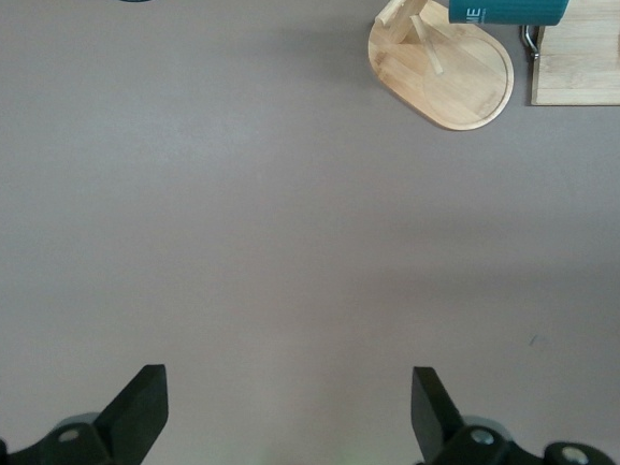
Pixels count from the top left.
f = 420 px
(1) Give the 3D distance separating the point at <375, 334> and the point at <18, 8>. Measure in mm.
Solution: 714 mm
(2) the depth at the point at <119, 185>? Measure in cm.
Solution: 63.4 cm
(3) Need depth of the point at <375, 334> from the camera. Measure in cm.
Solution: 65.6 cm
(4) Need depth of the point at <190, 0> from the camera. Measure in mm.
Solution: 592 mm
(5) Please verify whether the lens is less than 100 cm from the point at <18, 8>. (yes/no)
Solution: yes
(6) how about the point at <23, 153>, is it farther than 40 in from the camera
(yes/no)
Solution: no
